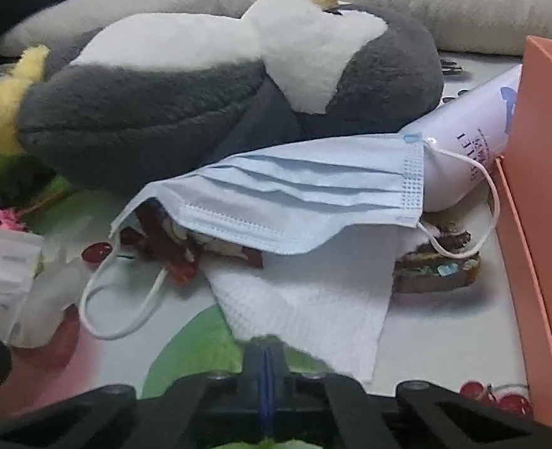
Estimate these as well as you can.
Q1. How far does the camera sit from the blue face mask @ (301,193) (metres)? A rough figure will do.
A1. Approximately 0.25 metres

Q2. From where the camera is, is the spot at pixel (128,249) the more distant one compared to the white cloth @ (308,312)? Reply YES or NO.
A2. YES

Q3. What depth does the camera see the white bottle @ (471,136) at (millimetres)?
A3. Approximately 273 millimetres

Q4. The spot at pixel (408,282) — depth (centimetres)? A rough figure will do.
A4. Approximately 25 centimetres

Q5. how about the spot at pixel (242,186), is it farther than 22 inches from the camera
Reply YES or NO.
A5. NO

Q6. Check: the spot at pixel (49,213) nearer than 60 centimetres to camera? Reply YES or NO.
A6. YES

